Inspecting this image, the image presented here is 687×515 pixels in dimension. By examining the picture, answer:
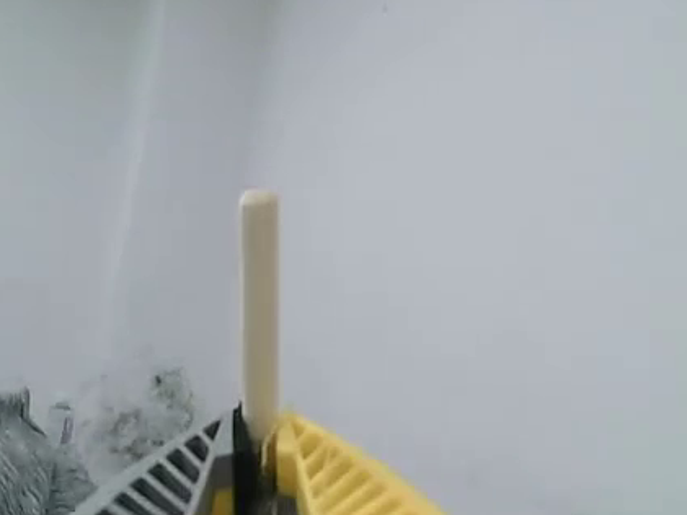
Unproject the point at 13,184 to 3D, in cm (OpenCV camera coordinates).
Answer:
(-79.1, -17.5, 174.6)

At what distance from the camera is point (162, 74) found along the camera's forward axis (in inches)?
73.39

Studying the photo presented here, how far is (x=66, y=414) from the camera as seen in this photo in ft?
5.89

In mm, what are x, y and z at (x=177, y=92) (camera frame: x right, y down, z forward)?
(-416, -414, 1853)

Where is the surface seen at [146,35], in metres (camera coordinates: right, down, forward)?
(-0.507, -0.571, 1.907)

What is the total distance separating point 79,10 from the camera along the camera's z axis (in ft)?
5.95

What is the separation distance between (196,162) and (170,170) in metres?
0.08

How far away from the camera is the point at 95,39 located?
1.83 meters

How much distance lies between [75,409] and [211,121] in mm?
795

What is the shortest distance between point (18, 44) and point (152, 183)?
441mm

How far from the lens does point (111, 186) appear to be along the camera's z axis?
1876 millimetres

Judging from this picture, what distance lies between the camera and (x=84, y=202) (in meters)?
1.84

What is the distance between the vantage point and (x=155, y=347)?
1.81 metres

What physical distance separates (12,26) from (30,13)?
0.181 ft

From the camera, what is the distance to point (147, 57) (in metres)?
1.91

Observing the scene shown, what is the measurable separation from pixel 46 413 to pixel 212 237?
1.966 feet

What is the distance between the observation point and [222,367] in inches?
66.83

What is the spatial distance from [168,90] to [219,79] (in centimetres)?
15.7
